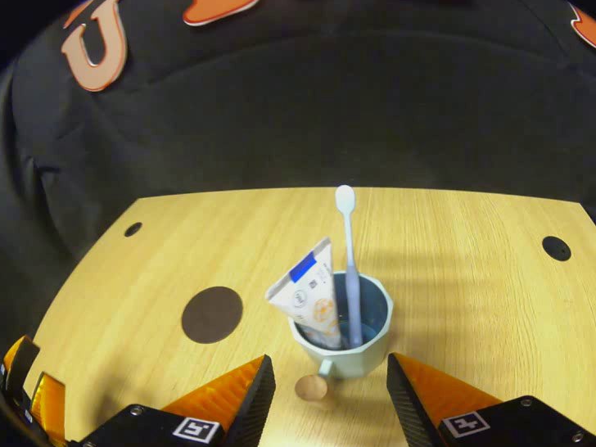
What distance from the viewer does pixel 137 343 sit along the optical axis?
280 millimetres

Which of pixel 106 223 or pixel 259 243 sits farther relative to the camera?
pixel 106 223

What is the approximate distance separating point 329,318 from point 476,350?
179 mm

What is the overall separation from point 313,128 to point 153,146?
361 millimetres

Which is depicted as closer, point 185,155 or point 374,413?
point 374,413

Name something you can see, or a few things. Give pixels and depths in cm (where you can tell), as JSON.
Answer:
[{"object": "dark coaster", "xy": [212, 315], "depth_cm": 30.1}, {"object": "desktop", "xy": [493, 313], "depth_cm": 21.1}, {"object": "cup", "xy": [344, 346]}]

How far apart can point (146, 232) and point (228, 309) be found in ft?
1.142

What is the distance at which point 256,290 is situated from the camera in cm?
32.2

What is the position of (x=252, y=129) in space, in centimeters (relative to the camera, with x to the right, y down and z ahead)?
(-7.8, -18.0, 41.4)

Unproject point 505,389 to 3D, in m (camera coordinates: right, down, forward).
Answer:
(0.193, 0.172, 0.137)

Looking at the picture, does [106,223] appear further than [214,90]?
Yes

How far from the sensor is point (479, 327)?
0.674ft

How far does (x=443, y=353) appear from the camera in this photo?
7.78 inches

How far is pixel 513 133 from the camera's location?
260 millimetres

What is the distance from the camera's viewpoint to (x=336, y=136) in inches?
15.14

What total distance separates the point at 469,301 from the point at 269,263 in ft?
0.859

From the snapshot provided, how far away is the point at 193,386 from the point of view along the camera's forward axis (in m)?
0.220

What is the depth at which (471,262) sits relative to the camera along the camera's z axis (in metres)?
0.277
